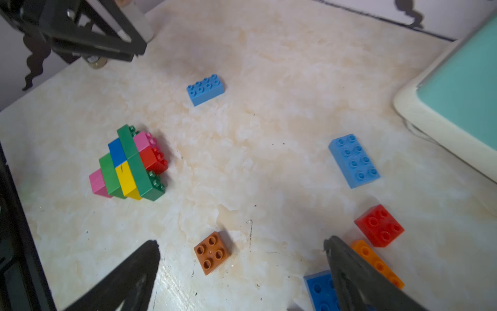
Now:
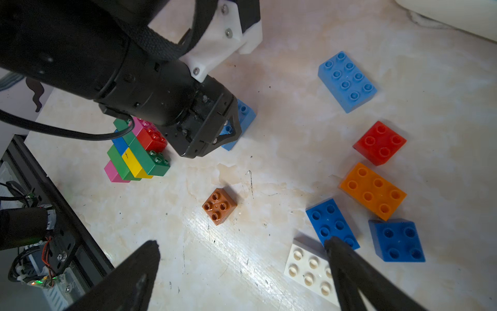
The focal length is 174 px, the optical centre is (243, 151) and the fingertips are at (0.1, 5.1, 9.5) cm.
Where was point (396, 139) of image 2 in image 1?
[396, 227]
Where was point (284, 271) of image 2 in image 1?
out of view
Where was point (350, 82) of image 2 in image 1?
[358, 162]
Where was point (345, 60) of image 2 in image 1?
[355, 142]
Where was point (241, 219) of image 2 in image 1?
[233, 273]
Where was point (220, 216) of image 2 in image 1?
[212, 265]
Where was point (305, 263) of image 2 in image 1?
out of view
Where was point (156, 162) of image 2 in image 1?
[154, 185]
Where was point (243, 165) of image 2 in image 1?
[245, 212]
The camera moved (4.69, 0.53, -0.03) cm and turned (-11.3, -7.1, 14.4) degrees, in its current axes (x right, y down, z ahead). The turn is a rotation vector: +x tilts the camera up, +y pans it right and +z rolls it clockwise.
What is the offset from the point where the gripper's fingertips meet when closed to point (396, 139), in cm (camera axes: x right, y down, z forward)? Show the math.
Same point in image 1: (396, 227)
Lens distortion: small
With the camera's turn undone = (396, 227) rotated by (11.3, 7.1, -14.4) degrees = (442, 151)
Parallax in x = 442 - 396 = 46 px
Pixels from centre = 442 - 243 = 199 px
Depth = (focal length * move right - pixels from centre * move ahead) / parallax = (174 * 4.69 - 199 * (-0.03)) / 46 = (816.06 - (-5.97)) / 46 = 822.03 / 46 = 17.9 cm
Right of the camera = (x - centre x) * depth / focal length = (396 - 243) * 17.9 / 174 = 15.7 cm
Down from the camera = (y - centre y) * depth / focal length = (139 - 151) * 17.9 / 174 = -1.2 cm
Offset = (right, down, depth) - fingertips = (15.7, -1.2, 17.9) - (0.1, 5.1, 9.5) = (15.6, -6.3, 8.4) cm
Would the fingertips close on that exact spot? no
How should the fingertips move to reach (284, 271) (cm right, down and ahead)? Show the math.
Same point in image 1: out of view, so can't triangulate
Depth by eye ≈ 19.0 cm
Right of the camera ≈ 4.5 cm
Down from the camera ≈ 12.3 cm
Offset = (right, down, depth) - fingertips = (4.5, 12.3, 19.0) - (0.1, 5.1, 9.5) = (4.4, 7.2, 9.5) cm
Would the fingertips close on that exact spot? no
